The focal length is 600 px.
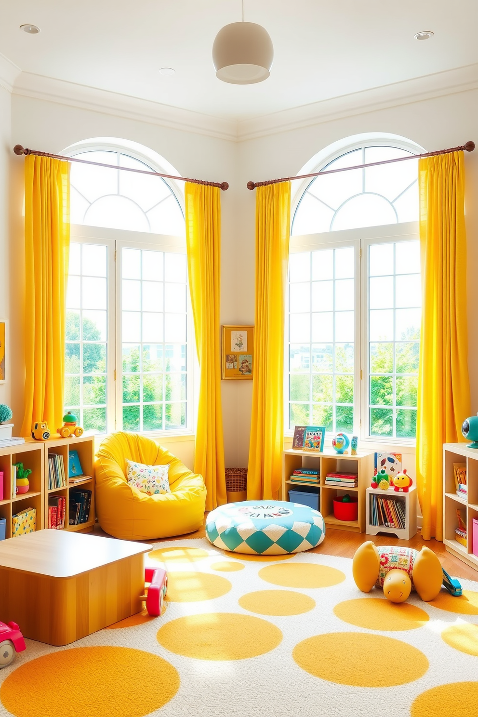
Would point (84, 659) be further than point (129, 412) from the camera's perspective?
No

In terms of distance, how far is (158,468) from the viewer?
4773 millimetres

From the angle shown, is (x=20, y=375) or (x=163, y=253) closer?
(x=20, y=375)

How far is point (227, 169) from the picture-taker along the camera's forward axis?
5578mm

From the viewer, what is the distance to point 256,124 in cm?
540

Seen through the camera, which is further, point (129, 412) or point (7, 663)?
point (129, 412)

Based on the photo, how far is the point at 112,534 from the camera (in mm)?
4336

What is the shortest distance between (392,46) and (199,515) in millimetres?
3577

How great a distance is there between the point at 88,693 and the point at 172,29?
3731 mm

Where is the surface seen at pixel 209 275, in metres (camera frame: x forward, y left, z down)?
(5.29, 0.26, -0.74)

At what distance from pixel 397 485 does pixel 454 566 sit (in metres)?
0.73

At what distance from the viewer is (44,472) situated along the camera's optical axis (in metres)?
4.09

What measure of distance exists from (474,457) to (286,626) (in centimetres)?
168

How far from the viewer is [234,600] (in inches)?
127

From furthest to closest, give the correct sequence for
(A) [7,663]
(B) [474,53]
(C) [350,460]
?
(C) [350,460], (B) [474,53], (A) [7,663]

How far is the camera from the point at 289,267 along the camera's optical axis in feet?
17.8

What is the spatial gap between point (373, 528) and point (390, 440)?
0.75 metres

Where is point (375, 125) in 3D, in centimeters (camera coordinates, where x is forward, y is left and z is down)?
(486, -111, -190)

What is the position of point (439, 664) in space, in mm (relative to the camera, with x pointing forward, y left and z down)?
(2529, -847, 1293)

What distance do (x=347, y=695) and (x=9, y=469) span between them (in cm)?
251

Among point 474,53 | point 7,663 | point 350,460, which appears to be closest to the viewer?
point 7,663

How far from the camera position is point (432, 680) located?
2.40 m

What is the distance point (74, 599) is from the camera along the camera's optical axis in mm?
2738
